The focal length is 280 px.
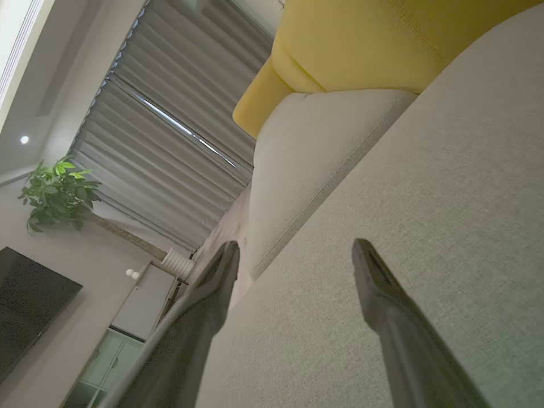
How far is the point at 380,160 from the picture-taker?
14.25 inches

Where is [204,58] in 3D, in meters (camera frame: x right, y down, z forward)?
(-0.761, -1.643, 3.349)

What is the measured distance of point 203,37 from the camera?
10.760ft

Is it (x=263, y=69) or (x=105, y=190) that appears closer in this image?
(x=263, y=69)

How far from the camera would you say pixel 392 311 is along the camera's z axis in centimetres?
7.5

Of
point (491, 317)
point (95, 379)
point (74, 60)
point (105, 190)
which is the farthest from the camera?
point (105, 190)

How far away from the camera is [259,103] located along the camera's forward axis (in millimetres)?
2707

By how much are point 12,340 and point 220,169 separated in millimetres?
2604

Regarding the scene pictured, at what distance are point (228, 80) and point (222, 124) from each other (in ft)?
1.638

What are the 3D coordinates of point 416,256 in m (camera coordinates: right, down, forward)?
(0.112, 0.040, 0.206)

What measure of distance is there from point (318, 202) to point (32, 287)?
9.225 feet

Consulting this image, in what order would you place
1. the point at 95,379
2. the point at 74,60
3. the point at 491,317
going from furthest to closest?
the point at 74,60
the point at 95,379
the point at 491,317

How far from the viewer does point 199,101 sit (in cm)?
351.4

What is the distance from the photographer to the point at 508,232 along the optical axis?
0.528ft

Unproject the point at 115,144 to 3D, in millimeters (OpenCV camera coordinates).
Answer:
(-1952, -733, 3678)

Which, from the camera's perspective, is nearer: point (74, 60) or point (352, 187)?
point (352, 187)

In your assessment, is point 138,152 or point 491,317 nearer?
point 491,317

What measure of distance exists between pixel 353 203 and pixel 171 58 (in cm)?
363.7

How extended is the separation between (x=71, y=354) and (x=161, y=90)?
9.309 feet

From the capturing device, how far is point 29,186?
298.5 centimetres

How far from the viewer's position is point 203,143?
12.085ft

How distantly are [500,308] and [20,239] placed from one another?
362.8cm

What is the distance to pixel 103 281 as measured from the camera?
2.923 m
